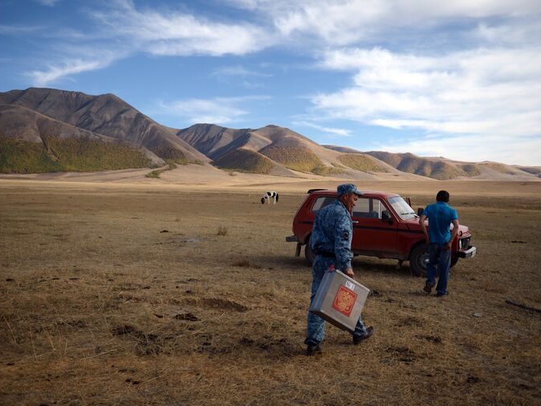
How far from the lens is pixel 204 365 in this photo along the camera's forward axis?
193 inches

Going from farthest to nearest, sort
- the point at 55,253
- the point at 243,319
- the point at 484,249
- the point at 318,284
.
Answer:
the point at 484,249, the point at 55,253, the point at 243,319, the point at 318,284

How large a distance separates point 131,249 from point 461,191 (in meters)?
69.5

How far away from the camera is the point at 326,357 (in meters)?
5.17

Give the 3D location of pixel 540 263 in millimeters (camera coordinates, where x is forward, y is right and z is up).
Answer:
(11406, 6919, -1546)

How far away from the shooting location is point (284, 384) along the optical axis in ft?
14.6

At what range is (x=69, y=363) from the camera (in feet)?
16.1

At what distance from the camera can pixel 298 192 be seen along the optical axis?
66750 millimetres

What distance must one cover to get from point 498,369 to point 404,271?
566 centimetres

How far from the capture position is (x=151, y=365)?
489 centimetres

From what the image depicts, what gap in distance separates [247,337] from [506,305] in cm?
466

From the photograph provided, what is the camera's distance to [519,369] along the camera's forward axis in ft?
16.2

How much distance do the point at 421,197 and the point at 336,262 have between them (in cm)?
5002

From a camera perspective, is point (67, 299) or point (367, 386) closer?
point (367, 386)

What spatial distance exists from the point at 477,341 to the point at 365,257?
6666mm

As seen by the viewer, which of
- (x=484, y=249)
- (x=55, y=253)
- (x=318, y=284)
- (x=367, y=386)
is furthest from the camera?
(x=484, y=249)

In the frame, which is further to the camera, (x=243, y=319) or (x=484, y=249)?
(x=484, y=249)

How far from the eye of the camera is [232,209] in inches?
1265

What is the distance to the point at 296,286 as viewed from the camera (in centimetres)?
866

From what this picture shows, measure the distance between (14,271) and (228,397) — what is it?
7175 millimetres

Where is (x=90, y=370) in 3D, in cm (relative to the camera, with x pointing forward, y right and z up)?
(473, -192, -178)

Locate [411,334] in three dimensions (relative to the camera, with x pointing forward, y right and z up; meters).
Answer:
(5.98, 1.89, -1.77)

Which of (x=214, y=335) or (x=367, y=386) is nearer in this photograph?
(x=367, y=386)
